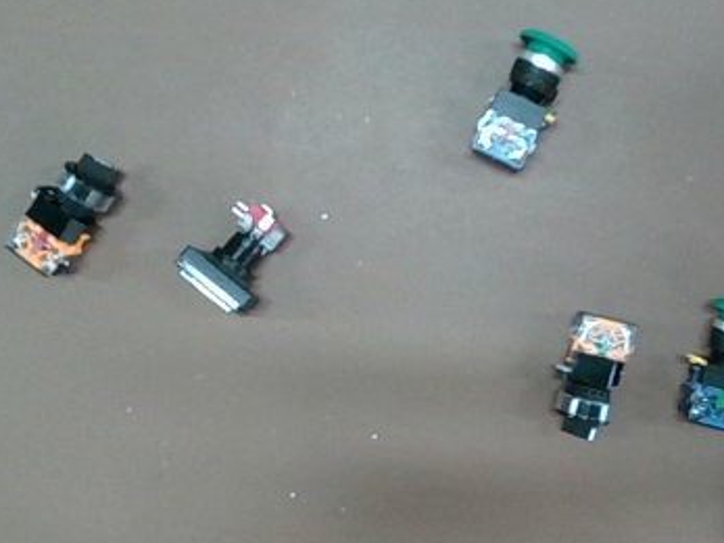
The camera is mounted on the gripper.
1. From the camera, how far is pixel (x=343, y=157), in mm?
516 millimeters
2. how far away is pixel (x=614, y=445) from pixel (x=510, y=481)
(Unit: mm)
71 millimeters
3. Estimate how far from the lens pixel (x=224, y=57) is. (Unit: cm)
52.2 centimeters
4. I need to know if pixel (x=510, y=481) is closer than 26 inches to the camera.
yes
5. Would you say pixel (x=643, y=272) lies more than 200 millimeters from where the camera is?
yes
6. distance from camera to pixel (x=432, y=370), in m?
0.515 meters
